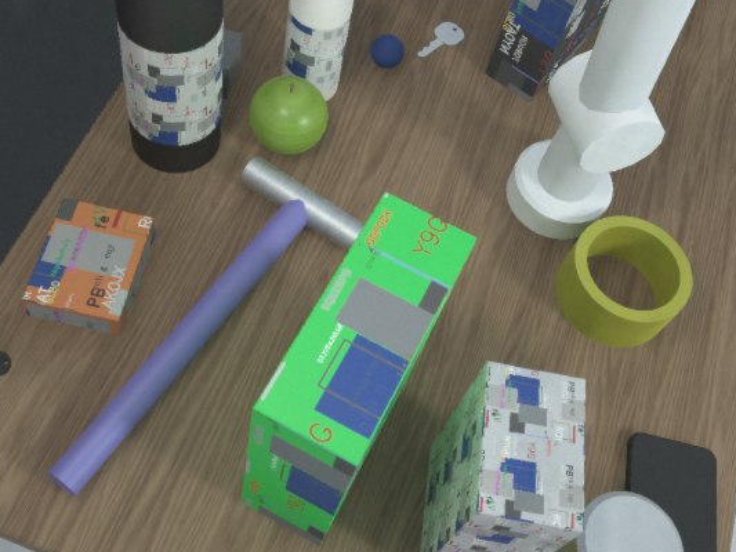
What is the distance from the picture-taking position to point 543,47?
819 millimetres

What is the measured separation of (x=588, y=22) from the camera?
2.879 feet

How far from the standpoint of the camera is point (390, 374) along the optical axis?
51.9 centimetres

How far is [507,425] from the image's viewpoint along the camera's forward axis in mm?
543

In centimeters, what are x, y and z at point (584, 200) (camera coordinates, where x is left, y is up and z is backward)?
(-18.1, 6.3, -79.0)

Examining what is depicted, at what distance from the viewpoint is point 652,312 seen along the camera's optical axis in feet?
2.40

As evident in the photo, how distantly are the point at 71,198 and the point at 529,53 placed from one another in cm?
41.4

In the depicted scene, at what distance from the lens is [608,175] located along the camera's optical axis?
0.81m

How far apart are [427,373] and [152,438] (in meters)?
0.21

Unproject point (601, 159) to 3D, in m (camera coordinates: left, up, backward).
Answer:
(-0.176, 0.088, -0.711)

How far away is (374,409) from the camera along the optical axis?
1.667 feet

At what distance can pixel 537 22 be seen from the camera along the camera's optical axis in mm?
803

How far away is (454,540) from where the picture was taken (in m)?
0.57

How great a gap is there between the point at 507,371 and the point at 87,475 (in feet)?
0.97

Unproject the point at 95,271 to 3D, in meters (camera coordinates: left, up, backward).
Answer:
(0.204, 0.004, -0.701)
